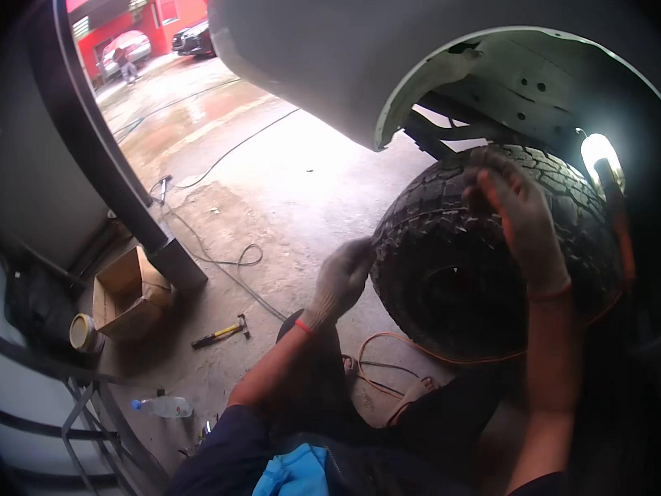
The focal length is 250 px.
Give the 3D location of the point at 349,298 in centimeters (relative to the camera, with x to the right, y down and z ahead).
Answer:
(3.1, 8.0, 40.0)

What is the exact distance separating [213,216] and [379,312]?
107.6cm

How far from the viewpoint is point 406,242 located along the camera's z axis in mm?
527

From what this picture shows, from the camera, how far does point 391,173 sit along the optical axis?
1493 mm

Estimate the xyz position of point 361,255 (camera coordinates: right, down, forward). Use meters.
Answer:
(0.049, 0.011, 0.399)

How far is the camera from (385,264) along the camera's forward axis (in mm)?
636

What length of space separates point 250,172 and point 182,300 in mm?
927

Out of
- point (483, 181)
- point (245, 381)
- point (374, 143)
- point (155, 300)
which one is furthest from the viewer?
point (155, 300)

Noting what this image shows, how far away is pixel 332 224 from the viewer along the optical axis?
129.4 cm

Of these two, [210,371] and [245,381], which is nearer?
[245,381]

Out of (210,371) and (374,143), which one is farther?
(210,371)

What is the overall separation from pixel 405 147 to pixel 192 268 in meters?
1.544

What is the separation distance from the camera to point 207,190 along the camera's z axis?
151.5cm

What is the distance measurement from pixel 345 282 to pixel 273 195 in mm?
1141

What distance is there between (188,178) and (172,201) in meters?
0.226

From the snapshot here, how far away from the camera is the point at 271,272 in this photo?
3.796 ft

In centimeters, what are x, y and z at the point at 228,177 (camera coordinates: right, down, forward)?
(-68.0, -47.2, 154.3)

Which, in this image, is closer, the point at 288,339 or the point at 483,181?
the point at 483,181

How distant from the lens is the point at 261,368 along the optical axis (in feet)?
1.171

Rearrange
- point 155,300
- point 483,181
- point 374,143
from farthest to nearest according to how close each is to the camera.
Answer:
point 155,300 > point 374,143 > point 483,181

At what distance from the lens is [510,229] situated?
0.218 metres

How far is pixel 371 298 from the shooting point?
105.3 cm

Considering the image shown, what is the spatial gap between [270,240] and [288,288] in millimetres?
296
